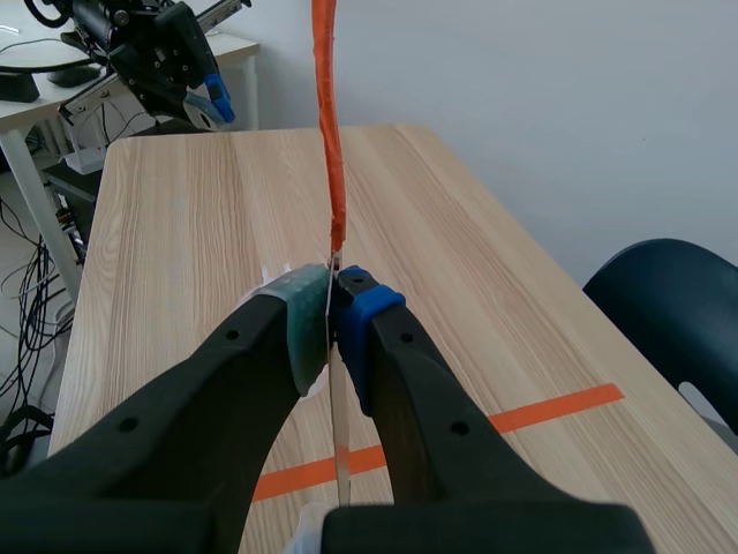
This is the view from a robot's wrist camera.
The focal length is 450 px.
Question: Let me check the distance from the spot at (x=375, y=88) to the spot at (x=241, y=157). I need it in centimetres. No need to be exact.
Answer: 54 cm

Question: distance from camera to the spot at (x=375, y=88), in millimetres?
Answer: 1171 mm

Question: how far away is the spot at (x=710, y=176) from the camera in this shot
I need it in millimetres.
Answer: 877 mm

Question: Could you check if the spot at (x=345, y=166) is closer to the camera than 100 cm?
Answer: Yes

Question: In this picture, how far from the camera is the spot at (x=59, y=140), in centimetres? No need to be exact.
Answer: 201 cm

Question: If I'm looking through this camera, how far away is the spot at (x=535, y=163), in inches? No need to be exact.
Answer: 41 in

